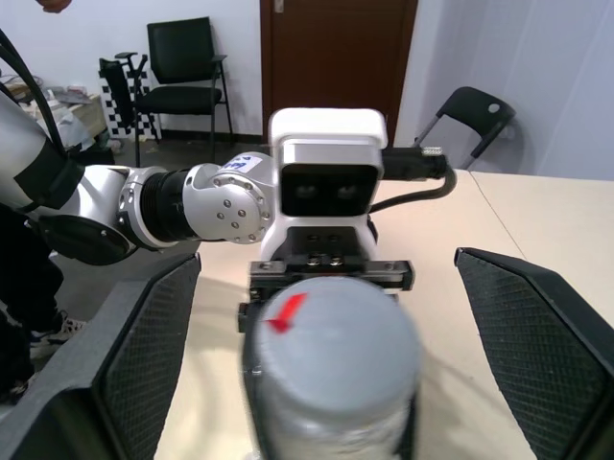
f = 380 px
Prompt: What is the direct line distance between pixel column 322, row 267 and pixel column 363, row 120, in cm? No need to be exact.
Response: 6 cm.

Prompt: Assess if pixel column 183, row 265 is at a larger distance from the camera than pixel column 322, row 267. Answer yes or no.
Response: No.

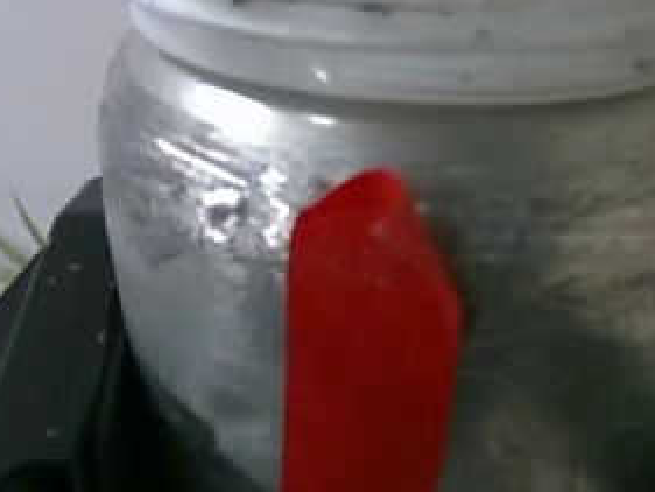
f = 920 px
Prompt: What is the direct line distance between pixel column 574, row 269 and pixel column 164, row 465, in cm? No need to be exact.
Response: 3 cm.

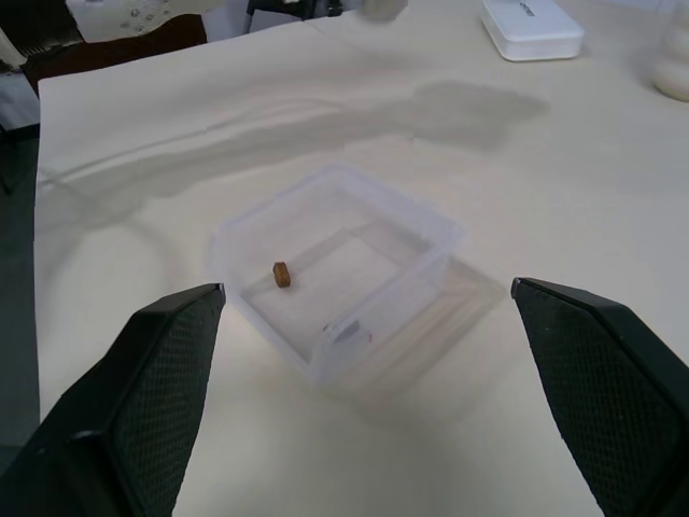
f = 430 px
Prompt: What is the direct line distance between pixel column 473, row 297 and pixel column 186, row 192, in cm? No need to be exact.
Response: 24 cm.

